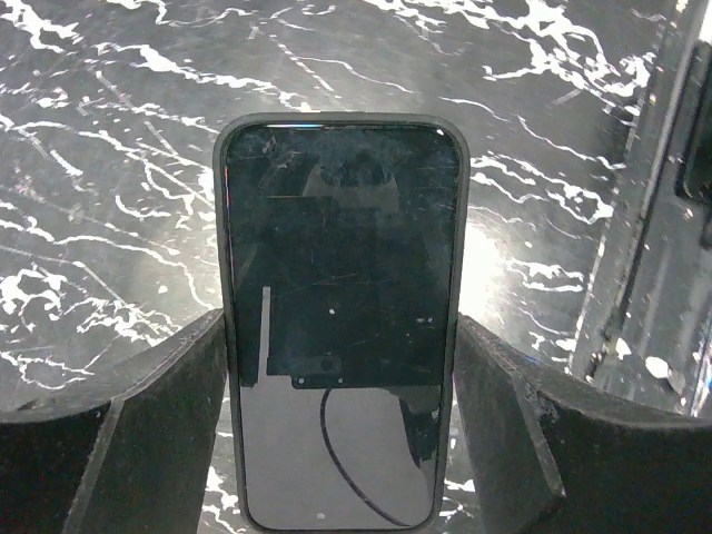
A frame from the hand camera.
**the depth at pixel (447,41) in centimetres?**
33.2 cm

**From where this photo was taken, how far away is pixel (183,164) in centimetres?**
31.1 cm

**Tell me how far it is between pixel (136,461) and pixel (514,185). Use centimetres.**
30.8 cm

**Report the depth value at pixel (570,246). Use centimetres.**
31.9 cm

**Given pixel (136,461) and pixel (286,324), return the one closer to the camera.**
pixel (136,461)

